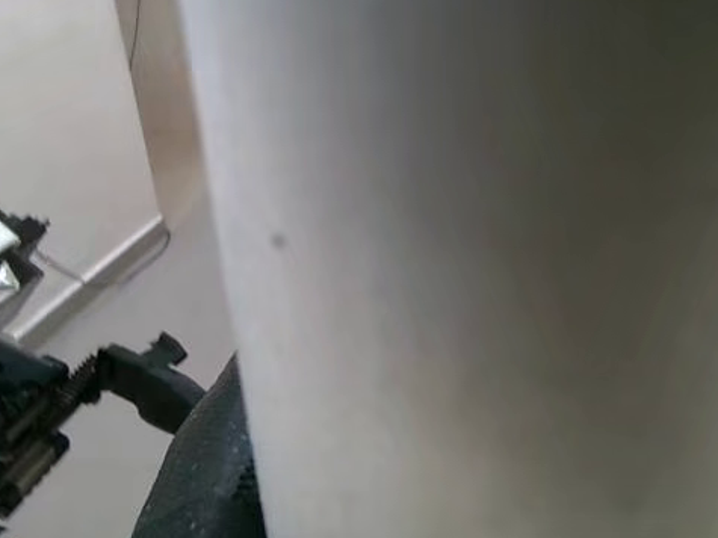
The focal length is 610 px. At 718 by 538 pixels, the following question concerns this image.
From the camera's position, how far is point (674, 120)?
40 mm

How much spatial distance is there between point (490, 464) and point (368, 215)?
25 millimetres

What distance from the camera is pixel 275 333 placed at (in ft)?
0.18

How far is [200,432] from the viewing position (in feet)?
0.22

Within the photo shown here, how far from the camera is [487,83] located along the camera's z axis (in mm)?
40

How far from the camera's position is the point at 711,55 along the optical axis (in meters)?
0.04

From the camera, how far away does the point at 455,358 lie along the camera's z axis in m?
0.05

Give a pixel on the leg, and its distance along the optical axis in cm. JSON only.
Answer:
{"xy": [505, 225], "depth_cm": 4.4}

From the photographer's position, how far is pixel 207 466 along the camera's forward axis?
0.214 feet

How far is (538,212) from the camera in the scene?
0.142 feet

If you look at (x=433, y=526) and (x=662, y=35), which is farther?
(x=433, y=526)

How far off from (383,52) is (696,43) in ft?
0.07

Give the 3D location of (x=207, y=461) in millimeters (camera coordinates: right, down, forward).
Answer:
(-16, 20, 65)

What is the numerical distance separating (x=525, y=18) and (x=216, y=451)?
0.05m

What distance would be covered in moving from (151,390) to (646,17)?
184mm

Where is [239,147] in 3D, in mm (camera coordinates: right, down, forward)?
(-10, -10, 49)
